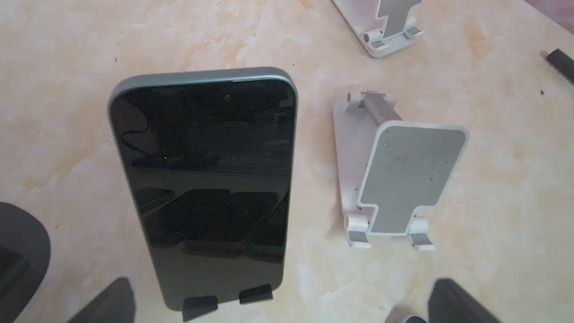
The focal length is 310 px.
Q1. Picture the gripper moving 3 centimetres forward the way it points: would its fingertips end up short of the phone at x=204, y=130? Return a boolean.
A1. true

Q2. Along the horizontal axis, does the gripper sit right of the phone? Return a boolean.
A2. true

